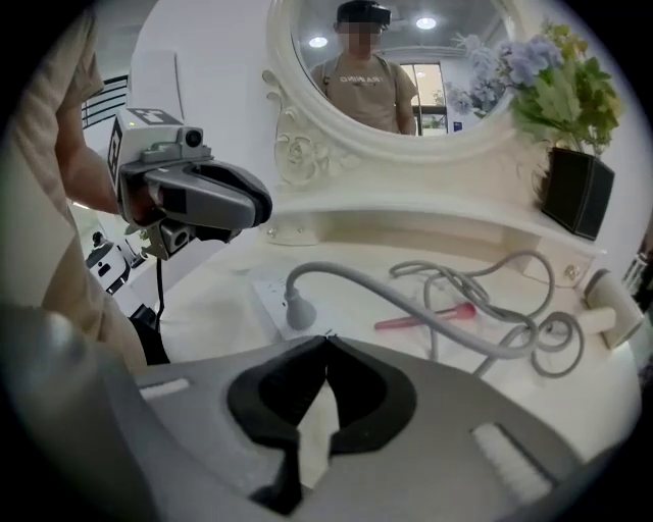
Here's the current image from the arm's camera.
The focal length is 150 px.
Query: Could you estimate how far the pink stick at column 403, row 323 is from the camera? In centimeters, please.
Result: 15.4 cm
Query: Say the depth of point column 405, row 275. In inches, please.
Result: 8.3 in
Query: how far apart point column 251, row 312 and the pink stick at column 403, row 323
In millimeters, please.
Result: 200 mm
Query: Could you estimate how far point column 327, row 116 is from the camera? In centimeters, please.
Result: 24.5 cm
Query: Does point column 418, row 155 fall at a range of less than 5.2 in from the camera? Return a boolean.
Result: False
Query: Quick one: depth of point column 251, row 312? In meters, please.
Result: 0.203 m
